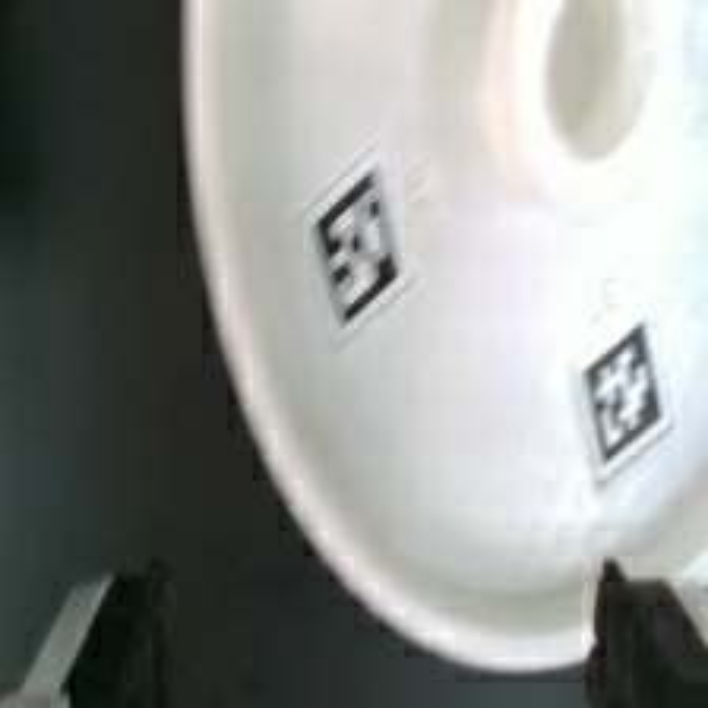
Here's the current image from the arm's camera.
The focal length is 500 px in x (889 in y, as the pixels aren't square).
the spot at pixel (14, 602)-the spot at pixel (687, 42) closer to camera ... spot at pixel (687, 42)
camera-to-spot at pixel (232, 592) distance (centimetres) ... 17.3
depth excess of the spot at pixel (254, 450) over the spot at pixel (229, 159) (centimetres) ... 2.7
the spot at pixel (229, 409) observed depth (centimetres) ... 16.4
